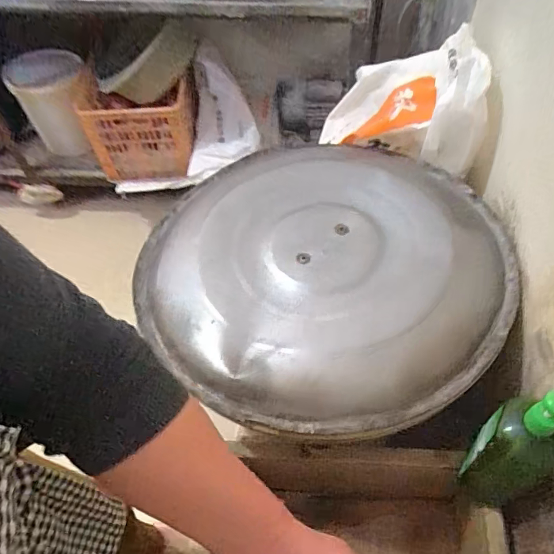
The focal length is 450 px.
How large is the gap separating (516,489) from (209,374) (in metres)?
0.478

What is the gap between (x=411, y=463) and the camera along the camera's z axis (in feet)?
2.270

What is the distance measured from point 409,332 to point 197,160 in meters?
1.274

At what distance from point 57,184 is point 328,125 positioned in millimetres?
1211

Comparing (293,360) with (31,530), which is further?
(293,360)

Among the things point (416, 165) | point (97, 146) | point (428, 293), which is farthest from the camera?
point (97, 146)

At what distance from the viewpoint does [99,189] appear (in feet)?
6.103

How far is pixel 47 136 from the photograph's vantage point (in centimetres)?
204.3

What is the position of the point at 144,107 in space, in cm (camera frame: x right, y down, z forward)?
(-44.2, -56.4, 168.9)

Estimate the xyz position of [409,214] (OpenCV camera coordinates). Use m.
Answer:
(0.239, -0.108, 0.801)

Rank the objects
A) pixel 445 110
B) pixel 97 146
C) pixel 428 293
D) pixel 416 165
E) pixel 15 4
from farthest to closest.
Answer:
pixel 97 146
pixel 15 4
pixel 416 165
pixel 445 110
pixel 428 293

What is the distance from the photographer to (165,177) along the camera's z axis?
185.2 centimetres

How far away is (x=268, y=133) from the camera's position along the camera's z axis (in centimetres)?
218.3

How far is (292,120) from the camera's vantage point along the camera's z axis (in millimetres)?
2054

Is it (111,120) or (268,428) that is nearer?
(268,428)

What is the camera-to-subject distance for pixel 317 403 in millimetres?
606

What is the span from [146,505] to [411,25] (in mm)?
2260

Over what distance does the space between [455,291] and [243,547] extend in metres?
0.501

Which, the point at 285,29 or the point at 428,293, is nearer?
the point at 428,293

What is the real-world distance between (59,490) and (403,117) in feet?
2.861

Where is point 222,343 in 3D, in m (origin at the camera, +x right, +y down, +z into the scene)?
(-0.078, 0.102, 0.671)

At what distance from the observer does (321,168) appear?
0.900m

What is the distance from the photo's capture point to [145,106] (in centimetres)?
169.6
